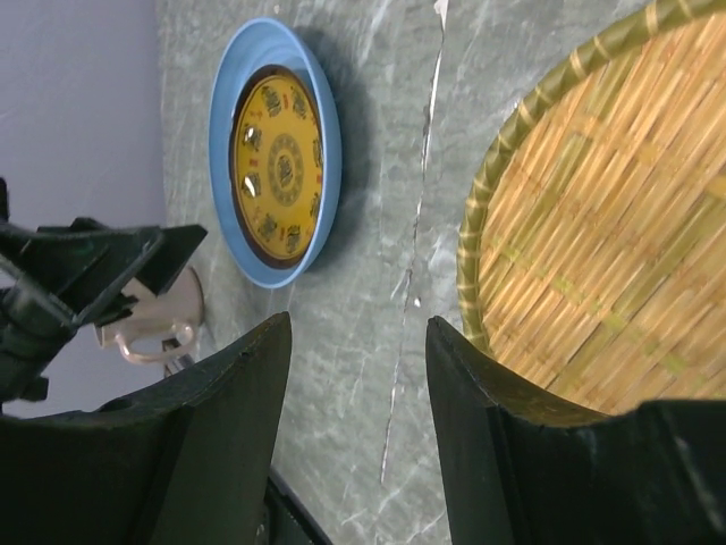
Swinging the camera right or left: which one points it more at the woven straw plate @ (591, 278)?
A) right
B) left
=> A
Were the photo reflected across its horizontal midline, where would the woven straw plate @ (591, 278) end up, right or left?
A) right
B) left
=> A
